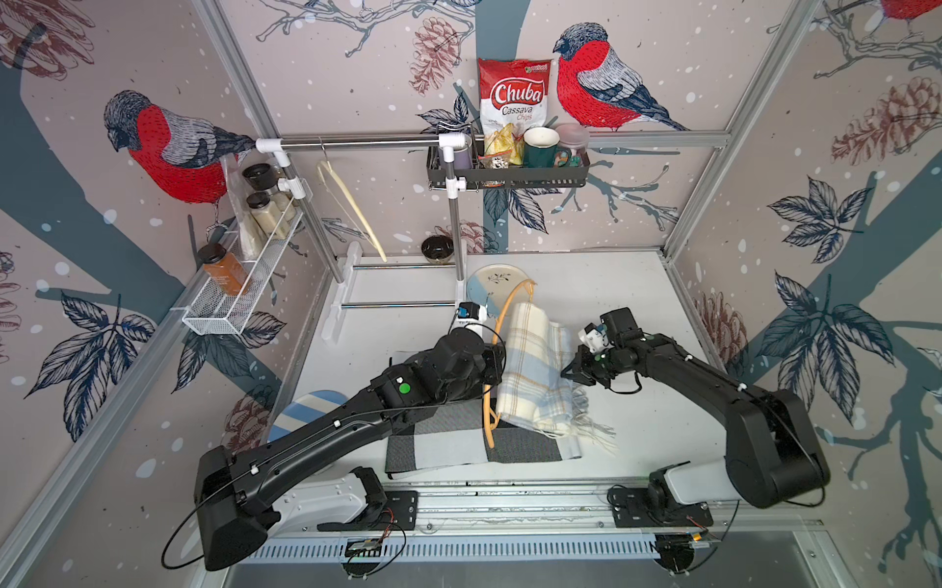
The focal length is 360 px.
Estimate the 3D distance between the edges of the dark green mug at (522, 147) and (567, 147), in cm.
11.0
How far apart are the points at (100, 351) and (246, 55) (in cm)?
67.5
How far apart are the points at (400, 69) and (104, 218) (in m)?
0.639
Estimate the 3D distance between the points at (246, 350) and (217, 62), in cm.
64.4
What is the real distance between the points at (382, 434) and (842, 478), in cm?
86.1
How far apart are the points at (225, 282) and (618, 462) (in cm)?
91.3
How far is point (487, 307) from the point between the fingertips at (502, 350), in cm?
11.4
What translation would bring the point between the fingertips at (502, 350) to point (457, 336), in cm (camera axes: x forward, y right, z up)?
-19.2, -7.7, 5.6
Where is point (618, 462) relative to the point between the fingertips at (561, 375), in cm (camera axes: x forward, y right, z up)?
-5.4, 11.9, -18.5
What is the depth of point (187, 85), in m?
0.688
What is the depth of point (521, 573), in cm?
68.1
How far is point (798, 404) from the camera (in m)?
0.452
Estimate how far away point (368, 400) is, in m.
0.484
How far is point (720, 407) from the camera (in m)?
0.490
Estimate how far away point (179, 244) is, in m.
0.689
